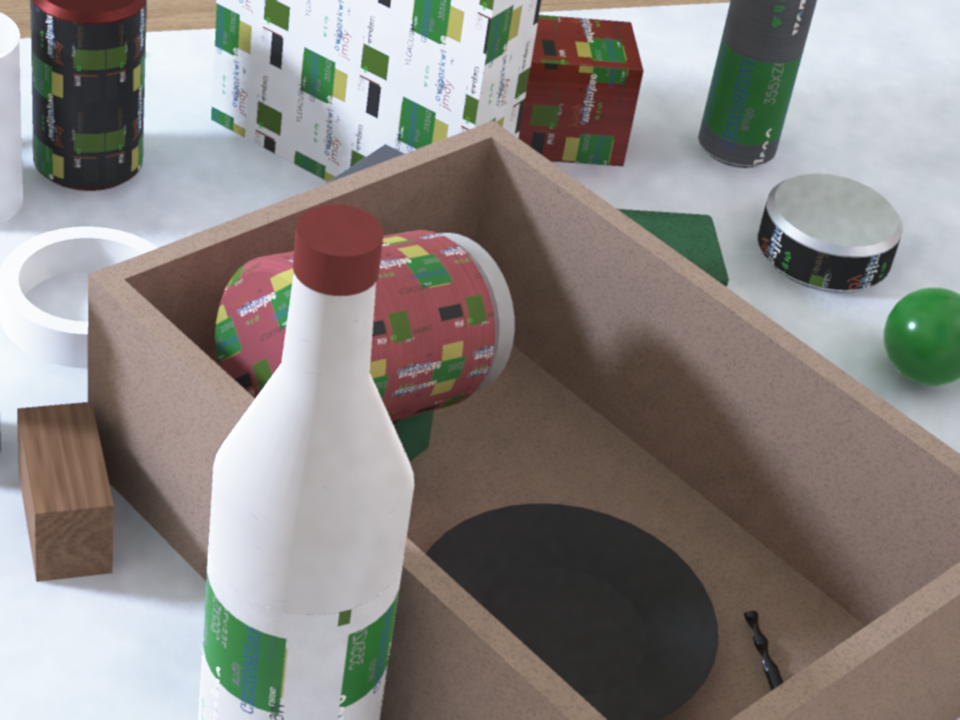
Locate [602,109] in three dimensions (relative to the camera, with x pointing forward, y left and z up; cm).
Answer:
(124.5, -7.8, 15.9)

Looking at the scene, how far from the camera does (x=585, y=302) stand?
1.05m

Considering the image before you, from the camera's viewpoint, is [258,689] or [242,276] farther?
[242,276]

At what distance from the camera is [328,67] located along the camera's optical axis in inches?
46.07

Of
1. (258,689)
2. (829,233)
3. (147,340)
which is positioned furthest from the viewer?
(829,233)

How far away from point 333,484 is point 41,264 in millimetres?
447

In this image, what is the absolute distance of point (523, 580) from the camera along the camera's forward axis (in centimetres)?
96.4

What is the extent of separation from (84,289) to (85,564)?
223 mm

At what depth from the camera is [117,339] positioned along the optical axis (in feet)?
3.03

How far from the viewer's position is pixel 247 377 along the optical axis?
0.92 meters

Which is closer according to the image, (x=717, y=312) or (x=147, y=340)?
(x=147, y=340)

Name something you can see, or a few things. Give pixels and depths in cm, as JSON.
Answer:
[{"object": "plate", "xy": [590, 602], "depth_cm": 95.9}, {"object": "block", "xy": [65, 491], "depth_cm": 91.6}]

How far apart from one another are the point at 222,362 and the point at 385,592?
21.5 centimetres

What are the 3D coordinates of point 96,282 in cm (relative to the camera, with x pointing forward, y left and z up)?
(92.0, 18.0, 3.6)

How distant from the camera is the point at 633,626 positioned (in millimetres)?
950

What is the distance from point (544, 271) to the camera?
1067 millimetres

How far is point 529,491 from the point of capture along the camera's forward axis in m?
1.02

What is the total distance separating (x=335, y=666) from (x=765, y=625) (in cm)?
28.8
